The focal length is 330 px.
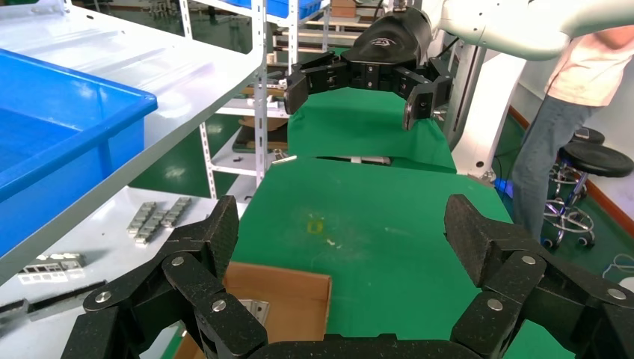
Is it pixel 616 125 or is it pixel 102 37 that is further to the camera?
pixel 616 125

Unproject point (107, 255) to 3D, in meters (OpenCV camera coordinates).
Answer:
(-0.482, 0.164, 0.738)

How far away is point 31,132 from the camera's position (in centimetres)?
35.4

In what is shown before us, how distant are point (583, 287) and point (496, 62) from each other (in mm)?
1886

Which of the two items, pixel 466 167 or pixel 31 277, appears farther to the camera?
pixel 466 167

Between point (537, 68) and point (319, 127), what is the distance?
290.8cm

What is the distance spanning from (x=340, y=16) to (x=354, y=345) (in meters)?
4.494

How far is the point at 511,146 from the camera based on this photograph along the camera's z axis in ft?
9.410

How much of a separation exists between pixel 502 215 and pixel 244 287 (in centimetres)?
59.8

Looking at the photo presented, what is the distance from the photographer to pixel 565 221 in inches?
79.77

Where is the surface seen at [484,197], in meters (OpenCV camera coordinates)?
(0.412, 0.035, 0.803)

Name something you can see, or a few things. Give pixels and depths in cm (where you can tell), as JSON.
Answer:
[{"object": "person", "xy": [576, 96]}, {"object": "black stool", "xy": [591, 161], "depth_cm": 173.4}]

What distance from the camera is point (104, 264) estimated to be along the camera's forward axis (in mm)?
716

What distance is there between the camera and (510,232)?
125mm

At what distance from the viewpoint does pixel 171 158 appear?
7.799 ft

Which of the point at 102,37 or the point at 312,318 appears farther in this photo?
the point at 102,37

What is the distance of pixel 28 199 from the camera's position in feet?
0.771

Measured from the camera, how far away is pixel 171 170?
88.87 inches
